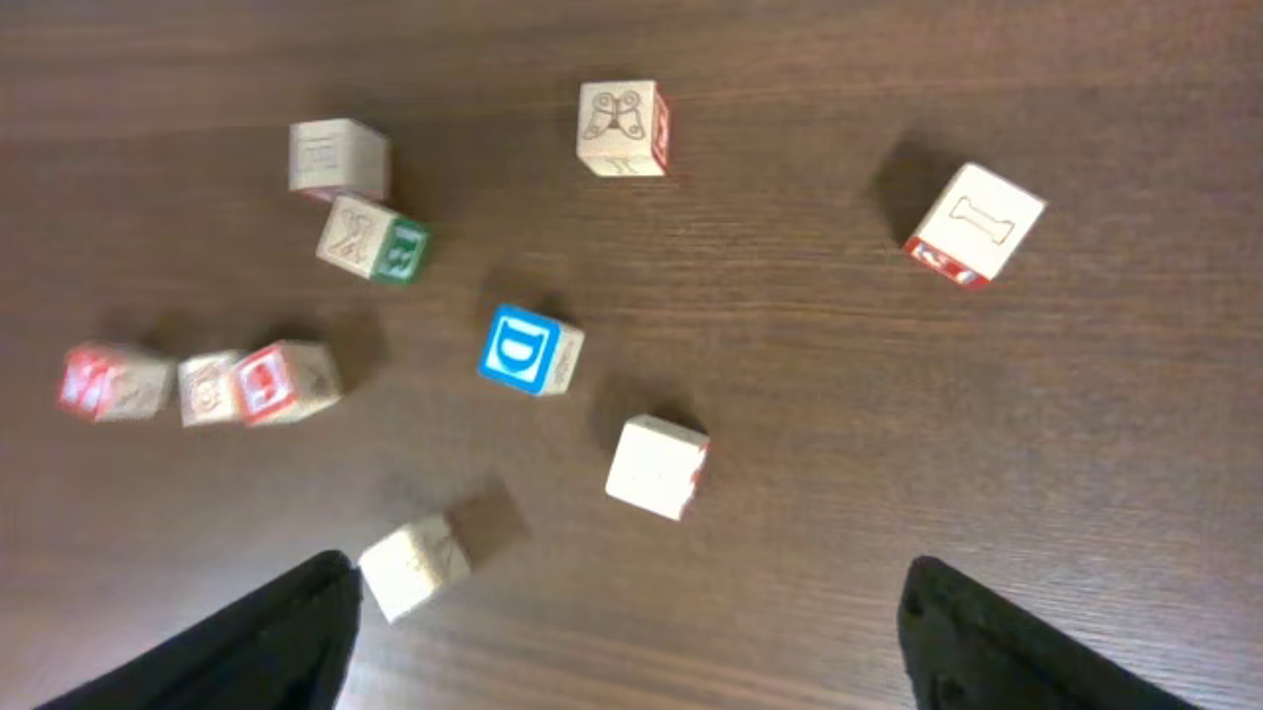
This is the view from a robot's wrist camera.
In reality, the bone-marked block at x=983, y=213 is 3.0 centimetres wide.
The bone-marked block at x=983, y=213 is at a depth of 21.9 centimetres.
